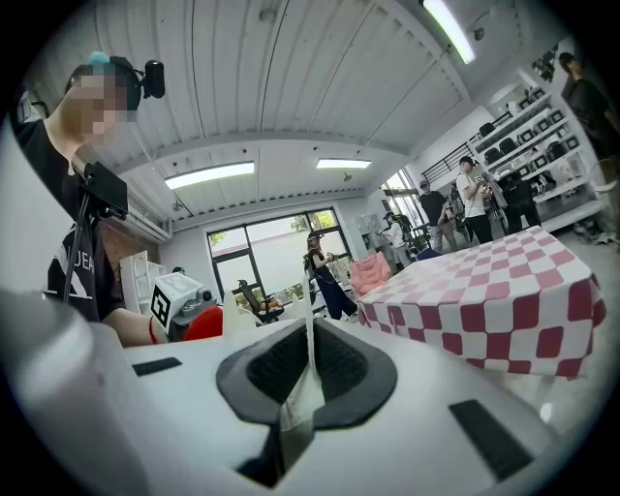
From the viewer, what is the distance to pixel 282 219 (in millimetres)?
3881

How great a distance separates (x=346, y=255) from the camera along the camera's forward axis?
4.370m

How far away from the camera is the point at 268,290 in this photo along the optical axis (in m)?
3.365

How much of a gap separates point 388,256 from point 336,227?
1742 mm

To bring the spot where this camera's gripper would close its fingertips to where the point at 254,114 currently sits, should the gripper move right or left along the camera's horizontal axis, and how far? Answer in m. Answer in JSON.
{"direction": "left", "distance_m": 0.698}

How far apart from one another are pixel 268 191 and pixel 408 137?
11.298ft

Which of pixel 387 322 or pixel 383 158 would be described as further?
pixel 383 158

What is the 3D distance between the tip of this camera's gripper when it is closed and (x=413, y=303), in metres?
0.477

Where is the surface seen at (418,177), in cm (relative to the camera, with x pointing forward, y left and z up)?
(656.9, -592.6, 381.1)

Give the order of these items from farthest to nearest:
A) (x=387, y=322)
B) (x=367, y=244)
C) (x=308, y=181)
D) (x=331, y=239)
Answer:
(x=331, y=239) > (x=367, y=244) > (x=308, y=181) > (x=387, y=322)

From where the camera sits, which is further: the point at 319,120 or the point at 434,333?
the point at 319,120

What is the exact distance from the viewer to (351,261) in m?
4.389

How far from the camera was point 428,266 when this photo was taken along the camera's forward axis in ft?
2.283

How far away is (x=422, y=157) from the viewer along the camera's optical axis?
6.168 metres

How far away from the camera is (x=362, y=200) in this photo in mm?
4694

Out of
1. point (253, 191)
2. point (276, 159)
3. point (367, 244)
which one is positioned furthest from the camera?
point (367, 244)

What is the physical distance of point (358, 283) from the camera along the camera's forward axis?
2.265m

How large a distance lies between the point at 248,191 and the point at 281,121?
164.1cm

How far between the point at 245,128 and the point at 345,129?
1580 millimetres

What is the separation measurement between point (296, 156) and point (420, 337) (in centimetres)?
283.7

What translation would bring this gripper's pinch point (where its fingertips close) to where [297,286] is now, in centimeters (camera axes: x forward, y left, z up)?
(352.6, 34.1, -95.5)

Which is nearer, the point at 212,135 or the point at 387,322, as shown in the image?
the point at 387,322

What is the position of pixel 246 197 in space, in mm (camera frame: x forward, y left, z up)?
(3008, 1448, 1105)

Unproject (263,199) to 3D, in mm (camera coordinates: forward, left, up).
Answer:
(3372, 1159, 1161)

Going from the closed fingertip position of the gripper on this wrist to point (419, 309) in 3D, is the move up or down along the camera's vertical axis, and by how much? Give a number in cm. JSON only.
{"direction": "down", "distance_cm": 14.8}

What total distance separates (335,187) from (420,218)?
495.8 centimetres

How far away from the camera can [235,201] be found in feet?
9.811
